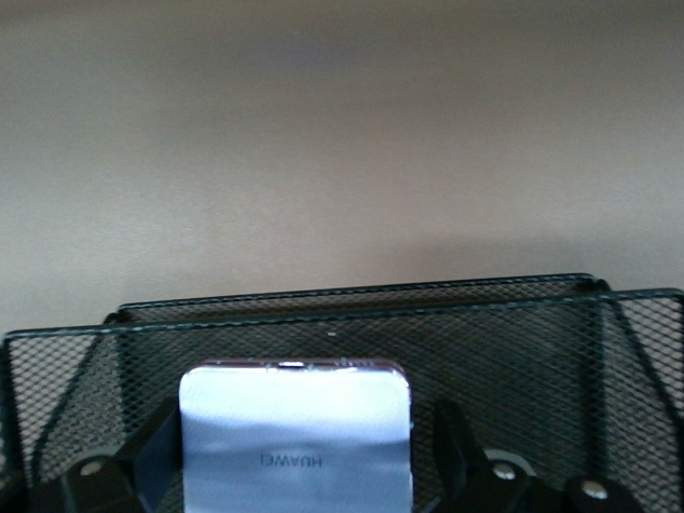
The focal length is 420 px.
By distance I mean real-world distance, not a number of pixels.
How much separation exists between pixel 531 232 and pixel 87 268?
0.23m

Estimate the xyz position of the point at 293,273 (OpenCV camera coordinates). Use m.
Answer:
(-0.025, 0.009, 0.214)

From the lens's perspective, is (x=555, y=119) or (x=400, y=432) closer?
(x=400, y=432)

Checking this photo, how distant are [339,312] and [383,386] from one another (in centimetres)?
6.1

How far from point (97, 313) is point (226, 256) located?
77 mm

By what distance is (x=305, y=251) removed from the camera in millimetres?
214

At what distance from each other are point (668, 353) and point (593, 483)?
0.276 ft

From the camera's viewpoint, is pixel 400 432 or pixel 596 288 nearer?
pixel 400 432

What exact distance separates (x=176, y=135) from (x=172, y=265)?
0.07 m

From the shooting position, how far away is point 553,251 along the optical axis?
0.20 metres

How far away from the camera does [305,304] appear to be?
8.38 inches

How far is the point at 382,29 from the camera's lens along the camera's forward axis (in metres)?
0.21

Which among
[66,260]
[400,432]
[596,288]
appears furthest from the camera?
[66,260]

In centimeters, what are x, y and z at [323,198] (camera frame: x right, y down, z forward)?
(-1.0, -3.0, 21.2)

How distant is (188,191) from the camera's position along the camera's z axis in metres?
0.22

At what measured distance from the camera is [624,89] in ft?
0.66

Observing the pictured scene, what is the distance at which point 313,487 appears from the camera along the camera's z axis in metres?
0.13

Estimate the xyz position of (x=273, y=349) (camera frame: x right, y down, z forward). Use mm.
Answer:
(-35, 47, 213)

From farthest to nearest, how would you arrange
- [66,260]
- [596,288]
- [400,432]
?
[66,260] > [596,288] > [400,432]

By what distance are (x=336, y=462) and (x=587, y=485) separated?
6.9cm

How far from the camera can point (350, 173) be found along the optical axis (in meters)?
0.21

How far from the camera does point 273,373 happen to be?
131 mm
